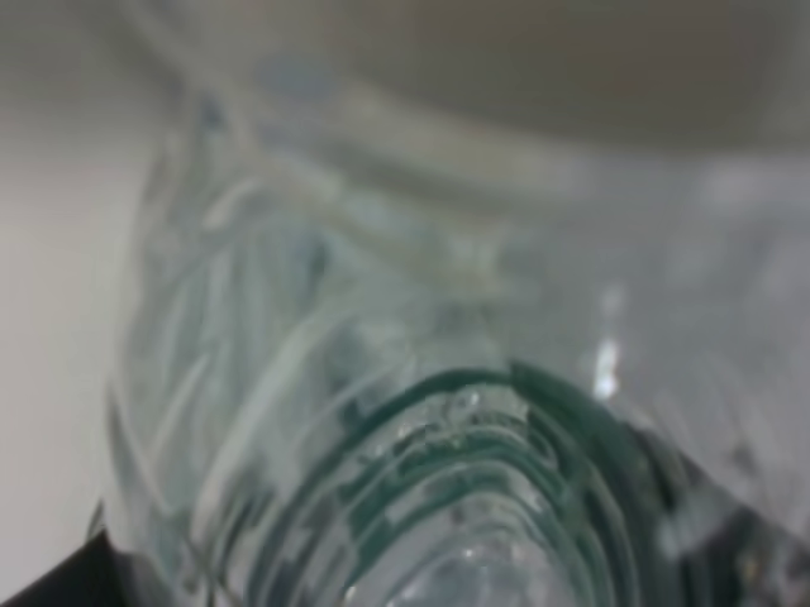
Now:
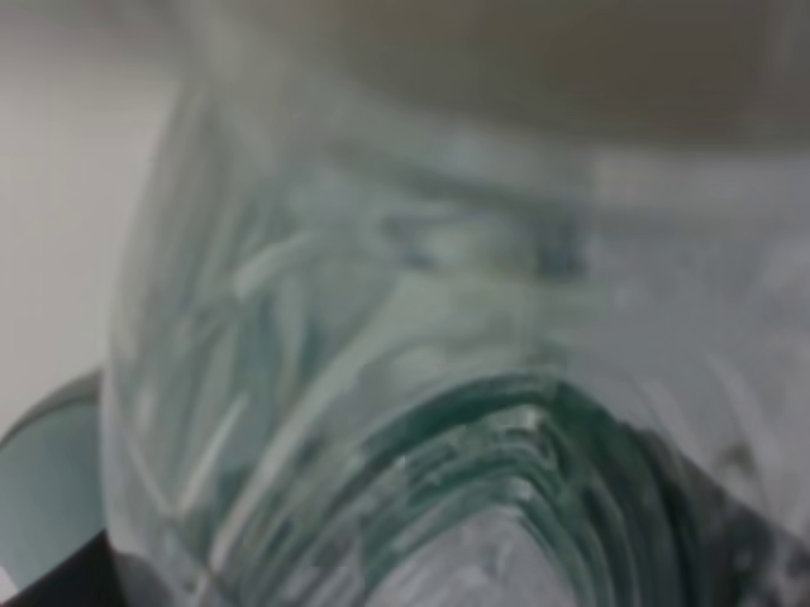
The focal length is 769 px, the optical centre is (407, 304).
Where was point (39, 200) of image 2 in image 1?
[52, 277]
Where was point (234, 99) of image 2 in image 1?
[213, 140]
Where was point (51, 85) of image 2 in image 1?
[32, 166]
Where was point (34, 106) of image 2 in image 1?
[22, 190]
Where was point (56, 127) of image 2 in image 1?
[48, 204]
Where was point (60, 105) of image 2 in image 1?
[45, 183]
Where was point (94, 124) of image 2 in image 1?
[83, 194]
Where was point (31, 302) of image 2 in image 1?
[72, 377]
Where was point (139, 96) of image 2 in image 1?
[119, 158]
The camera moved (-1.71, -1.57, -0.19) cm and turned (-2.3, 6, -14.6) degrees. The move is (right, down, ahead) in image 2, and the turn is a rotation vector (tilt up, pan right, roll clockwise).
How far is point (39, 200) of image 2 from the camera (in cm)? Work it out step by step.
In image 1: (52, 277)
Lens distortion: small
With the camera's turn undone = (52, 277) rotated by (2.3, -6, 14.6) degrees = (-28, 139)
Disparity in x = -28 − 39 = -67 px
Pixels from centre = -28 − 407 = -435 px
Depth = (focal length × move right − pixels from centre × move ahead) ÷ disparity = (769 × (-1.71) − (-435) × (-0.19)) ÷ (-67) = (-1314.99 − 82.65) ÷ (-67) = -1397.64 ÷ (-67) = 20.9 cm
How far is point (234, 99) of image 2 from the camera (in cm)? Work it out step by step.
In image 1: (213, 140)
Lens distortion: small
With the camera's turn undone = (213, 140) rotated by (2.3, -6, 14.6) degrees = (177, 46)
Disparity in x = 177 − 234 = -57 px
Pixels from centre = 177 − 407 = -230 px
Depth = (focal length × move right − pixels from centre × move ahead) ÷ disparity = (769 × (-1.71) − (-230) × (-0.19)) ÷ (-57) = (-1314.99 − 43.7) ÷ (-57) = -1358.69 ÷ (-57) = 23.8 cm
